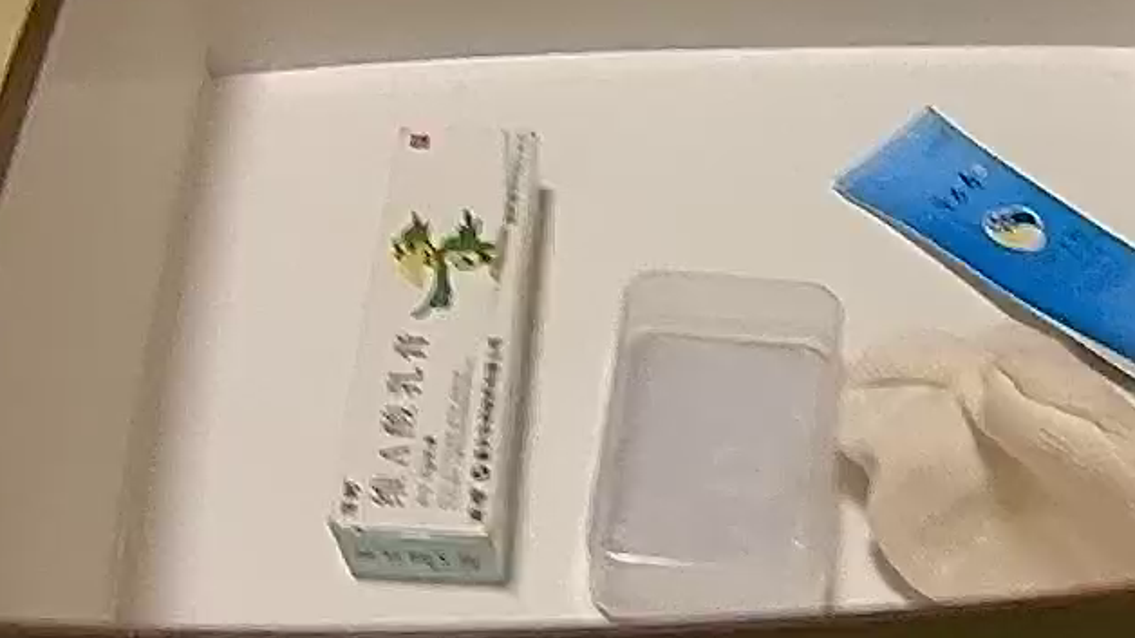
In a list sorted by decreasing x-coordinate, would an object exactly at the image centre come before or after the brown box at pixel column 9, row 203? before
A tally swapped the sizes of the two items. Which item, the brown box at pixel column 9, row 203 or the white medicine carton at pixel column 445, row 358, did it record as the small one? the brown box
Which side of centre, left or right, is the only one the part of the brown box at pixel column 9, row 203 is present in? left
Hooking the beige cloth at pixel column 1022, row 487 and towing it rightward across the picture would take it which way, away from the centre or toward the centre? away from the centre
